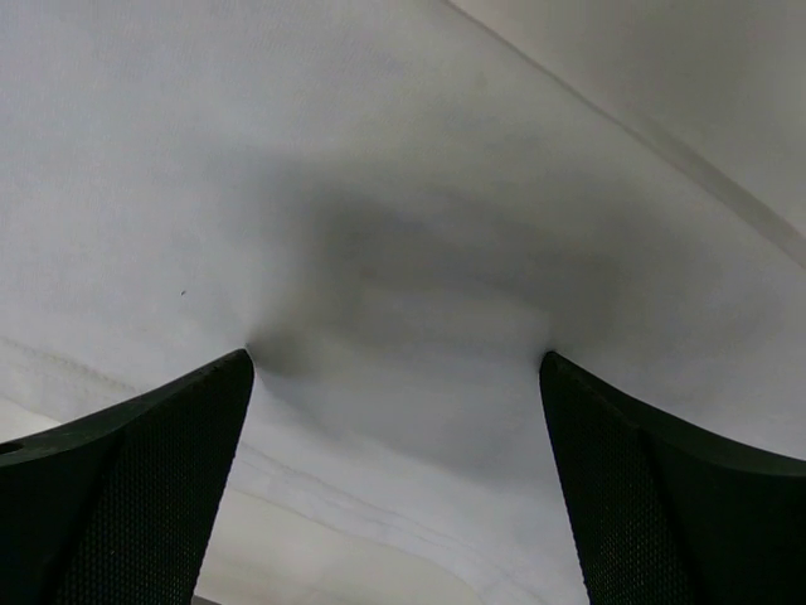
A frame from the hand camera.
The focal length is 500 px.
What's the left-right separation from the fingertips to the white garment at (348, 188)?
About 0.011 m to the left.
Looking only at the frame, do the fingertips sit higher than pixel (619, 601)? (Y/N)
Y.
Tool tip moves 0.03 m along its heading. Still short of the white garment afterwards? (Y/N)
N
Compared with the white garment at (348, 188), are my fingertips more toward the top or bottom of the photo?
The fingertips are closer to the bottom edge than the white garment at (348, 188).
